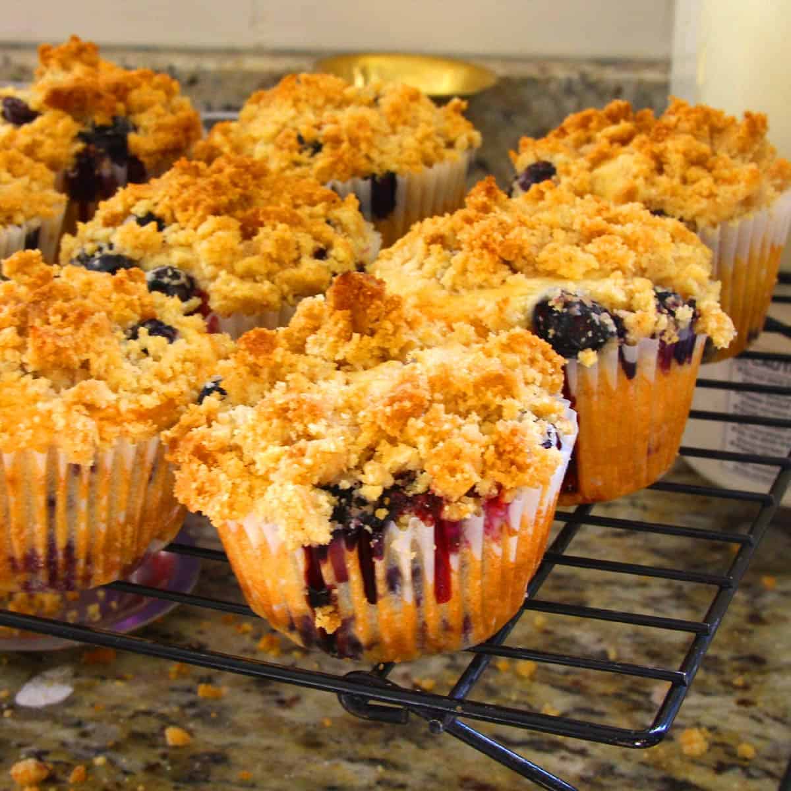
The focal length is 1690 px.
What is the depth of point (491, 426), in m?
0.32
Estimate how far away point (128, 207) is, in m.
0.42
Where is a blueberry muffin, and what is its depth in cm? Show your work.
Pixel: (377, 475)
Edge pixels: (171, 431), (551, 513)
Size in the image = √((551 − 171)² + (513 − 431)²) = 389 px
Physical size ≈ 7.4 cm
Depth = focal length × physical size / size in the image = 1690 × 7.4 / 389 = 32.1 cm
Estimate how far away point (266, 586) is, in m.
0.33
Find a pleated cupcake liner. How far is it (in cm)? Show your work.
Pixel: (399, 576)
Edge pixels: (248, 601), (545, 547)
Size in the image = √((545 − 248)² + (601 − 547)²) = 302 px
Physical size ≈ 5.8 cm
Depth = focal length × physical size / size in the image = 1690 × 5.8 / 302 = 32.5 cm
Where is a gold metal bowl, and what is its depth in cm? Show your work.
Pixel: (412, 72)
Edge pixels: (317, 62), (496, 80)
Size in the image = √((496 − 317)² + (80 − 62)²) = 180 px
Physical size ≈ 6.0 cm
Depth = focal length × physical size / size in the image = 1690 × 6.0 / 180 = 56.3 cm
